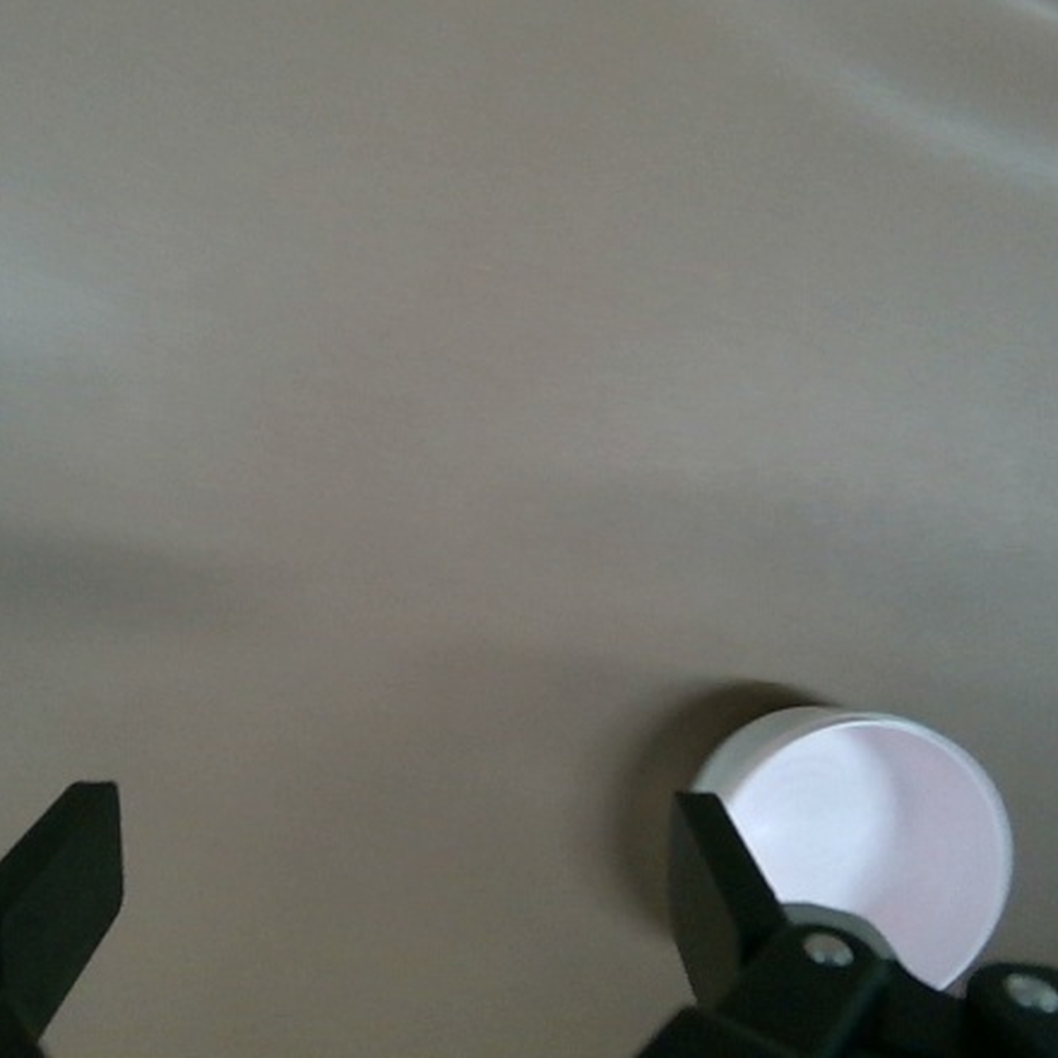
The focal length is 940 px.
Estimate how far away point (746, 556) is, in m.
0.374
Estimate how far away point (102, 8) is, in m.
0.345
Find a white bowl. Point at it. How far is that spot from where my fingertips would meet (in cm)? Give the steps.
Where the fingertips would meet: pixel (396, 843), depth ~ 16.4 cm
White bowl: pixel (866, 816), depth ~ 36.4 cm
Forward = object depth - fingertip depth = 36.4 - 16.4 = 20.0 cm
Right of the fingertips ~ 17.2 cm
Down from the fingertips ~ 6.6 cm
Distance = sqrt(forward**2 + right**2 + down**2) = sqrt(20.0**2 + 17.2**2 + 6.6**2) = 27.2 cm
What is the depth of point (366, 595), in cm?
36.5
